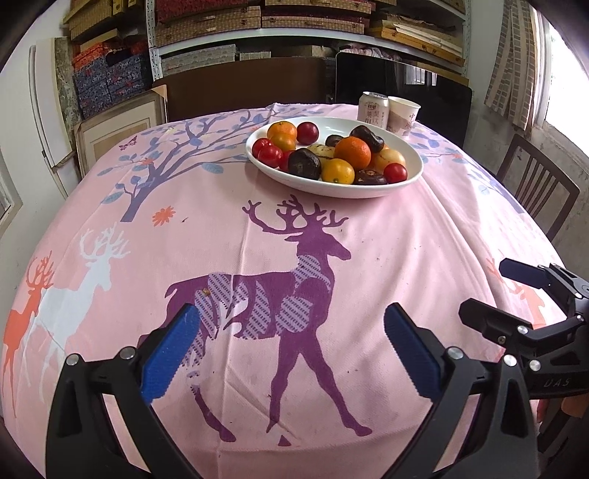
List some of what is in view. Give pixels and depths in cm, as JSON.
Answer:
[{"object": "fruits", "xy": [333, 152], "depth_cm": 26.1}, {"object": "white bowl", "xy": [412, 154], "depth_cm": 29.3}, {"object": "table", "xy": [423, 258], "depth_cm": 19.8}]

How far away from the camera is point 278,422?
109 mm

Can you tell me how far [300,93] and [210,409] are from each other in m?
1.243

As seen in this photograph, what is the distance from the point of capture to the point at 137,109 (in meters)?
0.813

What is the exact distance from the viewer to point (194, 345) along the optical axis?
5.68 inches

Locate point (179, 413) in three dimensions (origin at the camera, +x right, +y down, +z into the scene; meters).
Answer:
(-0.076, 0.115, 0.106)

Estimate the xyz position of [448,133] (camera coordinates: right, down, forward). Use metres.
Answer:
(1.025, -0.707, 1.081)

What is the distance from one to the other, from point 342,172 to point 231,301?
0.167 m

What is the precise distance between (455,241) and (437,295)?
0.087 m

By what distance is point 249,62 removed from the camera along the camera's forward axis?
2.756 feet

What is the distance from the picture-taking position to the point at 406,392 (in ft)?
0.381

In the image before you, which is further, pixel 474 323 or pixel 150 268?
pixel 150 268

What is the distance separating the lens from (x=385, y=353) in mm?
139

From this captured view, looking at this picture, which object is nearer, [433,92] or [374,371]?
[374,371]

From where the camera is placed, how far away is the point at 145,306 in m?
0.162

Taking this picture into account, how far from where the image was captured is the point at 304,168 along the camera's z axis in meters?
0.242

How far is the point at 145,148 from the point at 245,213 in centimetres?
37.0

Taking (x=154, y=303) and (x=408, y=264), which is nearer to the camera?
(x=154, y=303)
